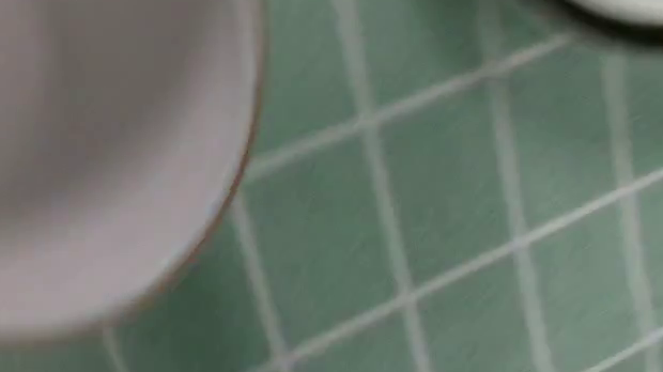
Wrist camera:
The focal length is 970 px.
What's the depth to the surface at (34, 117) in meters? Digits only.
0.203

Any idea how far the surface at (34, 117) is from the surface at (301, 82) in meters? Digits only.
0.059

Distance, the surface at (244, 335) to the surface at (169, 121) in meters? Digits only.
0.093

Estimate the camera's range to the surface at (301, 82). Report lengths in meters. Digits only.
0.224

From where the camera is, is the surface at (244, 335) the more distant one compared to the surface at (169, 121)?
yes

